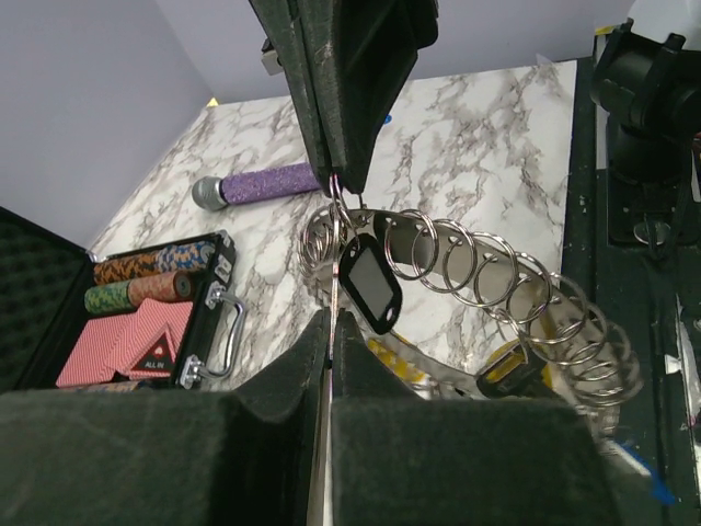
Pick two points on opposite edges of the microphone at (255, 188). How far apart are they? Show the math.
Physical size ≈ 4.0 cm
Edge pixels: (253, 172), (257, 200)
Size in the image = √((257 − 253)² + (200 − 172)²) = 28 px
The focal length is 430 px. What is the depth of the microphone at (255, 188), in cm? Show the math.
Depth = focal length × physical size / size in the image = 430 × 4.0 / 28 = 61.4 cm
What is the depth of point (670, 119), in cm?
34.6
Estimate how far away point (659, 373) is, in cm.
32.8
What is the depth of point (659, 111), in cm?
34.4
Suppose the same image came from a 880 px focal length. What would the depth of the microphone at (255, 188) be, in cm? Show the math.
Depth = focal length × physical size / size in the image = 880 × 4.0 / 28 = 125.7 cm
